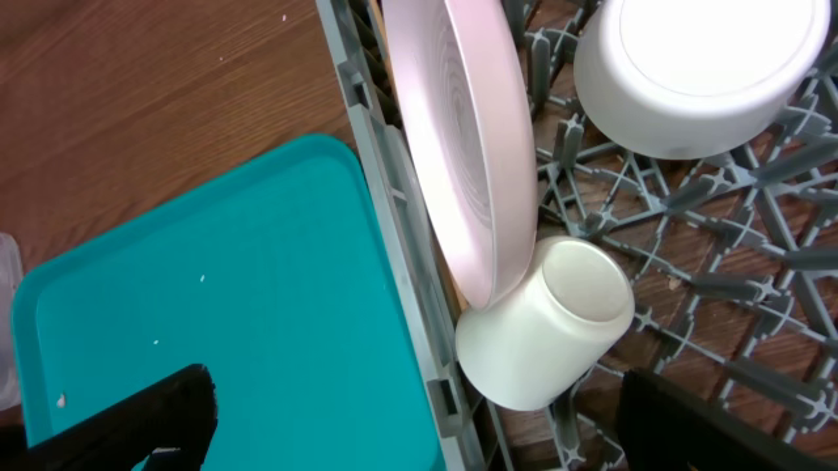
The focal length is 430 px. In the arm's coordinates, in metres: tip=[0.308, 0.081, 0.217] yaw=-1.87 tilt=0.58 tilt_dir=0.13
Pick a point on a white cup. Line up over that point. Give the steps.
White cup: pixel (533, 340)
Going straight down, the gripper lands at: (481, 324)
Gap right in the image ~ 0.026 m
Gap up in the image ~ -0.005 m
Image right, in the arm's axes = (cos(yaw), sin(yaw)) = (cos(-1.87), sin(-1.87)) = (-0.295, -0.956)
Image up, in the arm's axes = (-sin(yaw), cos(yaw)) = (0.956, -0.295)
Move = gap right * image right + gap up * image up = 0.026 * (-0.295, -0.956) + (-0.005) * (0.956, -0.295) = (-0.012, -0.023) m
Goal = tip + move = (0.308, 0.081) + (-0.012, -0.023) = (0.296, 0.058) m
Distance to move = sqrt((-0.012)**2 + (-0.023)**2) = 0.026 m
Already lined up (within 0.02 m)? 0.026 >= 0.02, so no
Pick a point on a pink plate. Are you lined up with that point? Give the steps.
Pink plate: pixel (458, 128)
Going straight down, the gripper lands at: (481, 324)
Gap right in the image ~ -0.014 m
Gap up in the image ~ 0.108 m
Image right, in the arm's axes = (cos(yaw), sin(yaw)) = (cos(-1.87), sin(-1.87)) = (-0.295, -0.956)
Image up, in the arm's axes = (-sin(yaw), cos(yaw)) = (0.956, -0.295)
Move = gap right * image right + gap up * image up = -0.014 * (-0.295, -0.956) + 0.108 * (0.956, -0.295) = (0.107, -0.018) m
Goal = tip + move = (0.308, 0.081) + (0.107, -0.018) = (0.415, 0.063) m
Distance to move = sqrt(0.107**2 + (-0.018)**2) = 0.109 m
Lined up (within 0.02 m)? 0.109 >= 0.02, so no
